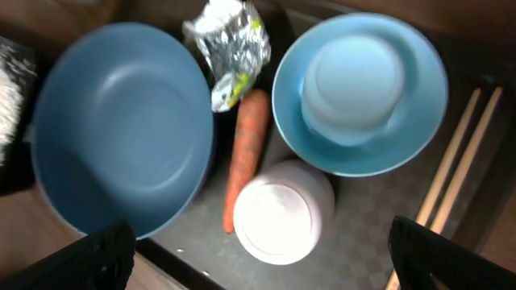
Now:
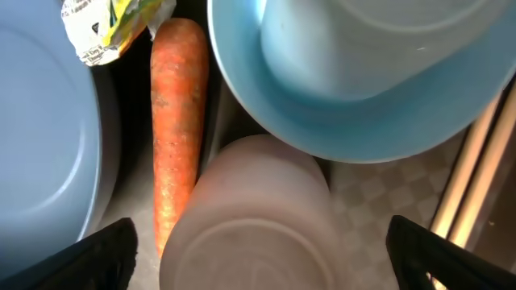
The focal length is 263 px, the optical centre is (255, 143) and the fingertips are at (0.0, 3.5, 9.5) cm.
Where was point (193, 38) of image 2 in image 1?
[263, 100]
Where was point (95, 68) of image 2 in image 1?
[214, 113]
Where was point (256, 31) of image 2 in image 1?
[299, 98]
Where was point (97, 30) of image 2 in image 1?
[225, 99]
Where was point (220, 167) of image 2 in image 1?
[268, 169]
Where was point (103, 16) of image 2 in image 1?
[228, 93]
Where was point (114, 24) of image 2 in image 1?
[232, 97]
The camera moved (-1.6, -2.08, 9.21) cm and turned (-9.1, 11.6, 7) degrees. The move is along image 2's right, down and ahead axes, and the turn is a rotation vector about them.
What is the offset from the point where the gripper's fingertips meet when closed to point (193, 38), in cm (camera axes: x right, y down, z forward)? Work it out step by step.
In image 1: (263, 100)
Lens distortion: small
With the camera's turn undone = (263, 100) rotated by (9.1, -11.6, -7) degrees = (200, 57)
Parallax in y = 57 - 38 = 19 px
Pixels from centre = 57 - 143 = -86 px
Depth = (focal length × move down - pixels from centre × move ahead) / parallax = (263 × (-2.08) - (-86) × 9.21) / 19 = (-547.04 - (-792.06)) / 19 = 245.02 / 19 = 12.9 cm
Right of the camera = (x - centre x) × depth / focal length = (193 - 255) × 12.9 / 263 = -3.0 cm
Down from the camera = (y - centre y) × depth / focal length = (38 - 143) × 12.9 / 263 = -5.2 cm
From the fingertips = (right, down, depth) - fingertips = (-3.0, -5.2, 12.9) - (0.0, 3.5, 9.5) = (-3.0, -8.7, 3.4) cm
If I closed now, would that point be between the fingertips? no
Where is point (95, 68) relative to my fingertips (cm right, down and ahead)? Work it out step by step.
In image 1: (214, 113)
Lens distortion: small
With the camera's turn undone = (214, 113) rotated by (9.1, -11.6, -7) degrees = (148, 76)
Parallax in x = 148 - 95 = 53 px
Pixels from centre = 148 - 255 = -107 px
Depth = (focal length × move right - pixels from centre × move ahead) / parallax = (263 × (-1.6) - (-107) × 9.21) / 53 = (-420.8 - (-985.47)) / 53 = 564.67 / 53 = 10.7 cm
Right of the camera = (x - centre x) × depth / focal length = (95 - 255) × 10.7 / 263 = -6.5 cm
Down from the camera = (y - centre y) × depth / focal length = (68 - 143) × 10.7 / 263 = -3.1 cm
From the fingertips = (right, down, depth) - fingertips = (-6.5, -3.1, 10.7) - (0.0, 3.5, 9.5) = (-6.5, -6.6, 1.2) cm
If I closed now, would that point be between the fingertips? no
